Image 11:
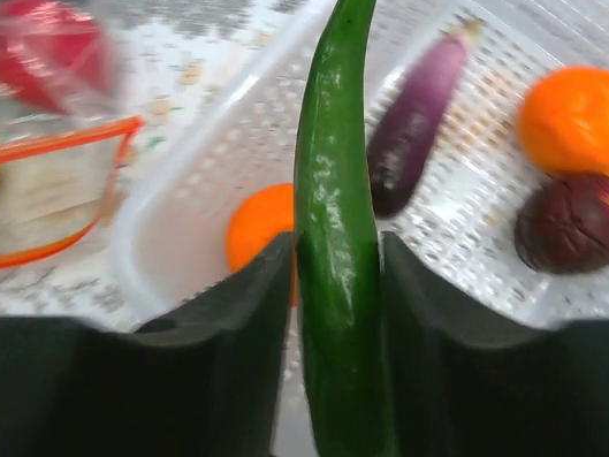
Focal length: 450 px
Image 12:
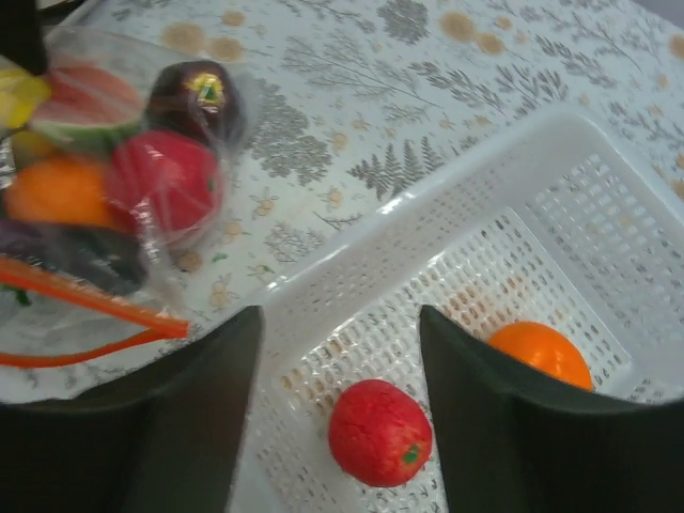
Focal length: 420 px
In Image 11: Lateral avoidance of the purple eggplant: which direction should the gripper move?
Left

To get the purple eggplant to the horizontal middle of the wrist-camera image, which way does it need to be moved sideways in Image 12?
Right

